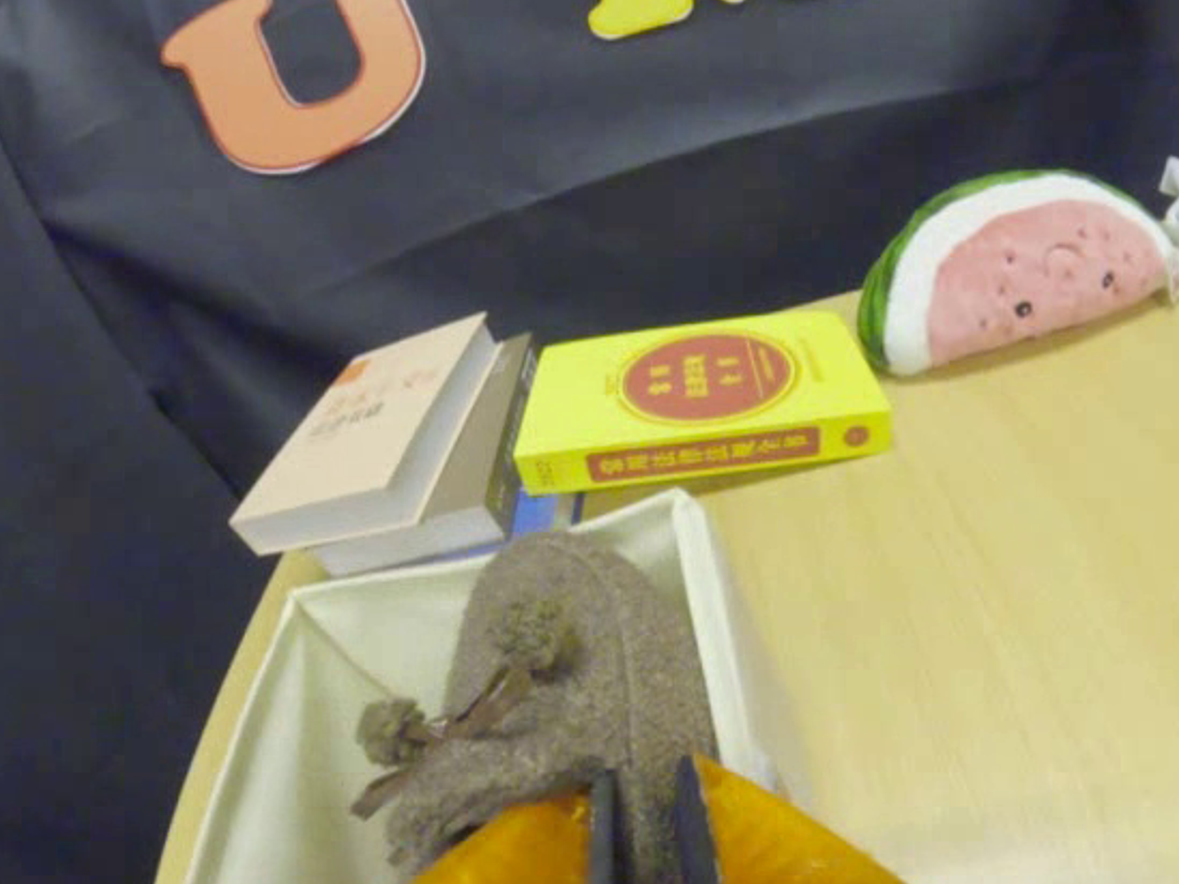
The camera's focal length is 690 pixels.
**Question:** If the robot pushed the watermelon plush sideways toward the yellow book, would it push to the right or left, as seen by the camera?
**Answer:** Left.

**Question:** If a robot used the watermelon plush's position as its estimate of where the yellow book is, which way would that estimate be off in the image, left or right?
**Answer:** Right.

